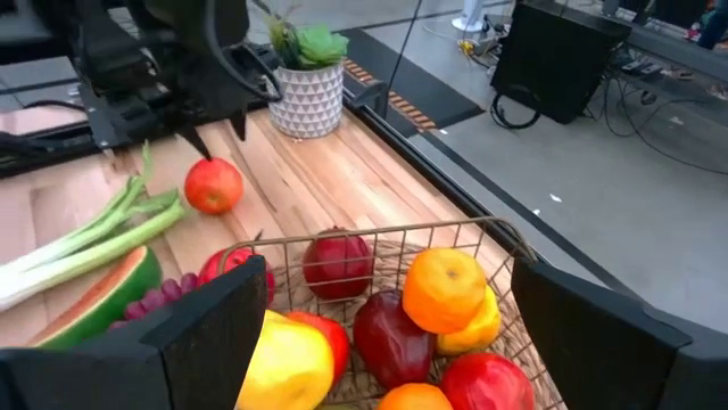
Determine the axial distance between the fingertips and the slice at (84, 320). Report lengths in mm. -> Around 200 mm.
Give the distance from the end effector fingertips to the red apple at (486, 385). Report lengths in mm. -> Around 253 mm.
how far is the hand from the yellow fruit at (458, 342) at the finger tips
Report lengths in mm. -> Around 277 mm.
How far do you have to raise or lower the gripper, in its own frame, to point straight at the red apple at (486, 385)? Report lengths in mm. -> 191 mm down.
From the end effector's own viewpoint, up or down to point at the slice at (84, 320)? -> Down.
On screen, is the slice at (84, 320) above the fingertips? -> No.
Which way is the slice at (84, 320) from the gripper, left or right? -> Left.
